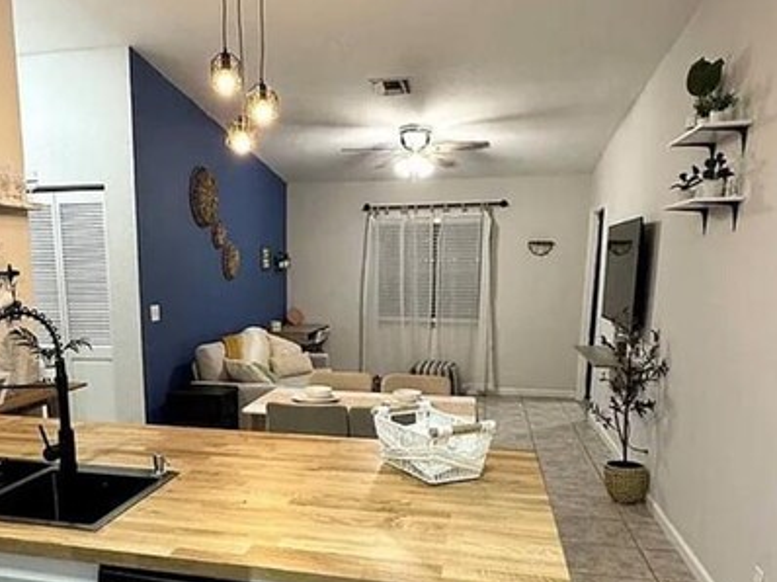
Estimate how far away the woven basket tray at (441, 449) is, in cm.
184.0
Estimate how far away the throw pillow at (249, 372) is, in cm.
557.4
